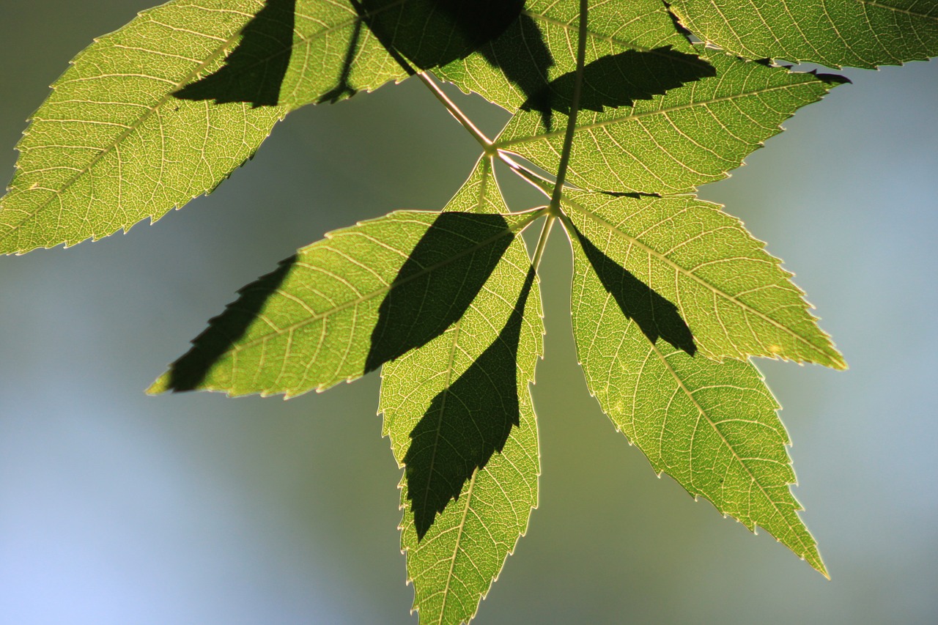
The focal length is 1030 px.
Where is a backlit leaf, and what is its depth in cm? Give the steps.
Location: (689, 415)
Endpoints: (574, 234), (824, 572)
Size in the image = sqrt((824 - 574)^2 + (572 - 234)^2) = 420 px
Real size: about 7.5 cm
Distance = focal length * real size / size in the image = 1030 * 7.5 / 420 = 18.4 cm
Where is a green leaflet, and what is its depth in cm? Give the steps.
Location: (345, 304)
Endpoints: (148, 391), (531, 217)
Size in the image = sqrt((531 - 148)^2 + (391 - 217)^2) = 421 px
Real size: about 6.5 cm
Distance = focal length * real size / size in the image = 1030 * 6.5 / 421 = 15.9 cm
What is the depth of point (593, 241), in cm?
18.3
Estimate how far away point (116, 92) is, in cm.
16.9
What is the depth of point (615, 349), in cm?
18.5
